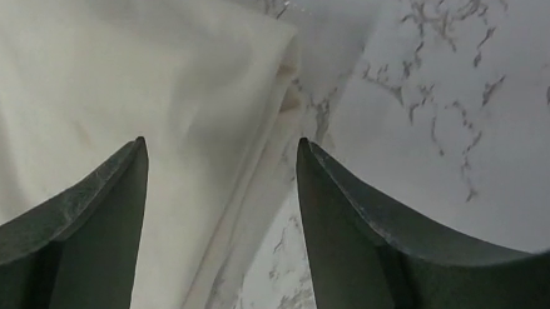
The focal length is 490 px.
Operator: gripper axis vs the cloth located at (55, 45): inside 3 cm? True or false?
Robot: False.
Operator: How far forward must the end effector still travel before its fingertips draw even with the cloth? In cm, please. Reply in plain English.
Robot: 6.2 cm more.
